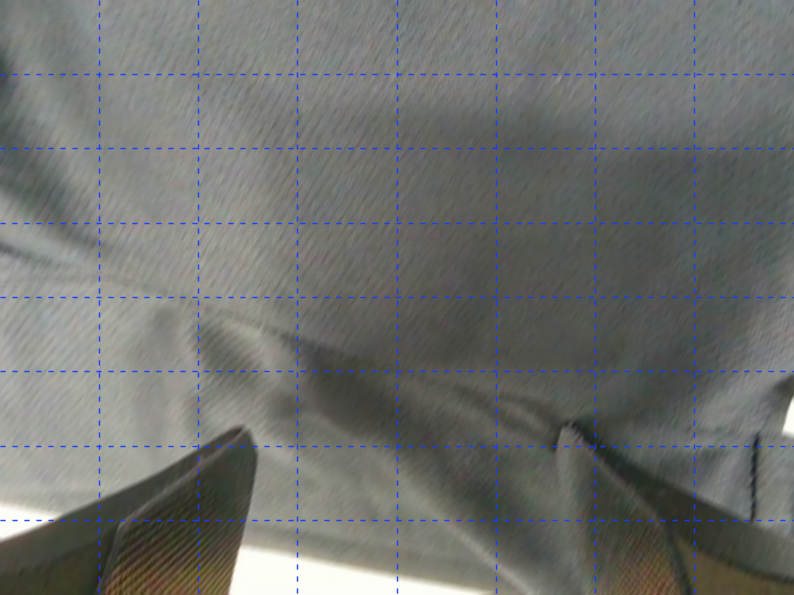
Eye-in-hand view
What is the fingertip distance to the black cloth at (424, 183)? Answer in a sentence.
I estimate 6.3 cm.

